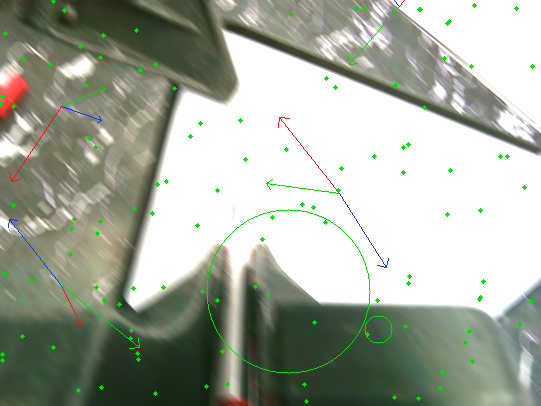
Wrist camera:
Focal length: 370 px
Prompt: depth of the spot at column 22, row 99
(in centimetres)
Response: 29.1

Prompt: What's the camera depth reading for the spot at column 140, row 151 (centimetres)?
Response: 31.8

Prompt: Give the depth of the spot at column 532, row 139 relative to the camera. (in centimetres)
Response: 55.4

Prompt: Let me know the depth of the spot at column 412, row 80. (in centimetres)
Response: 48.4

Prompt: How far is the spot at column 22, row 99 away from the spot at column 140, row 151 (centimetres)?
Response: 10.1

